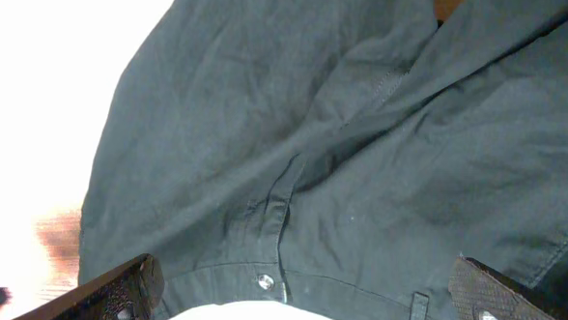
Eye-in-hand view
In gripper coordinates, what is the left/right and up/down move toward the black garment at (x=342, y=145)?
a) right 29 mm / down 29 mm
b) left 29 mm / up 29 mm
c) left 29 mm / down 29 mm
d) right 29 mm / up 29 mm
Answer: a)
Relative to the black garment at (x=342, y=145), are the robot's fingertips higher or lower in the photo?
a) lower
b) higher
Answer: a)
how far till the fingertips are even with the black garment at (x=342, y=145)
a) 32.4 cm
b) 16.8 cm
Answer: b)
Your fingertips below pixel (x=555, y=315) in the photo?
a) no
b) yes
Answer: a)
